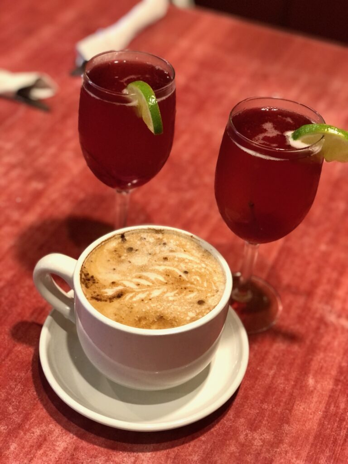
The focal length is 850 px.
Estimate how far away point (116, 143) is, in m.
0.676
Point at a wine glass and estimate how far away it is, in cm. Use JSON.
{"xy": [265, 192], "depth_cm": 64.0}
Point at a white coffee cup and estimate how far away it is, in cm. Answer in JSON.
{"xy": [132, 342], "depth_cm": 56.1}
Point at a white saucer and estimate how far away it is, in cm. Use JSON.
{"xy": [132, 401], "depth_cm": 60.2}
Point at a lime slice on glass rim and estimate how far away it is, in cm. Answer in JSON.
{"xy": [146, 104], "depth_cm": 63.5}
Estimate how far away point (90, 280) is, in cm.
59.7
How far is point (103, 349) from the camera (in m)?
0.577
